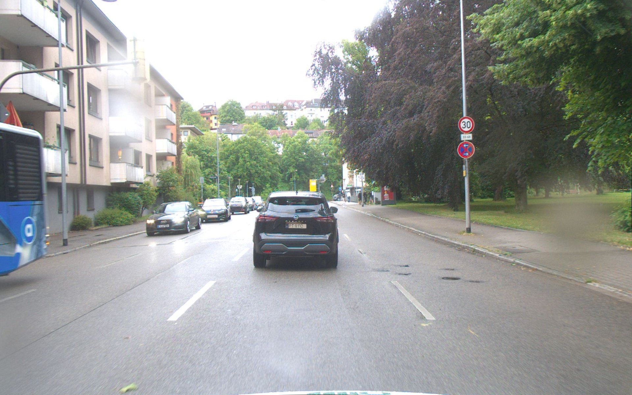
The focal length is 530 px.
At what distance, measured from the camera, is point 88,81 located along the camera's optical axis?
1151 inches

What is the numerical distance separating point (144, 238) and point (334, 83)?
2532 centimetres

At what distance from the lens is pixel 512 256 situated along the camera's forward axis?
12949mm

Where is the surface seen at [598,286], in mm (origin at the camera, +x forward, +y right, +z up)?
(8804, 4590, -1457)

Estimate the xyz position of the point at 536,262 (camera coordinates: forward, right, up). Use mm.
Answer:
(11679, 4729, -1429)

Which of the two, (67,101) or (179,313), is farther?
(67,101)

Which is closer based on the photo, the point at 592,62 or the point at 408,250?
the point at 408,250

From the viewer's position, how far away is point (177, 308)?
24.1ft

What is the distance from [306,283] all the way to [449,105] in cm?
2094

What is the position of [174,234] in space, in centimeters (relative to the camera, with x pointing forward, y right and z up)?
(2426, -669, -175)

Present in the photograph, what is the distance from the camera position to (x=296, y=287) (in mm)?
9293

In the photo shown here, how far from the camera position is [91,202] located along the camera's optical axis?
1220 inches

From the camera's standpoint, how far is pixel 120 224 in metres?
31.3

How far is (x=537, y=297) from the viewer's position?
802cm

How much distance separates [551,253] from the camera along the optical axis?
507 inches

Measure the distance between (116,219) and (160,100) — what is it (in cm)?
1957

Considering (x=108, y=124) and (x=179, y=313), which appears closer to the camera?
(x=179, y=313)

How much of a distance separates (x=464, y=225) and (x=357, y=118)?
22.9m

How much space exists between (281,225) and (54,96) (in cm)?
1635

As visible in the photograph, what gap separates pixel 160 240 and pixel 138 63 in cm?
771

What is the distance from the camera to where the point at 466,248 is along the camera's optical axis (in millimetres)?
16201

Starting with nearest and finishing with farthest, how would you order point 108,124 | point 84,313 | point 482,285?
1. point 84,313
2. point 482,285
3. point 108,124

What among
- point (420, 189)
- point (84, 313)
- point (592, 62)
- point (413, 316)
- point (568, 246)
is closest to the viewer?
point (413, 316)
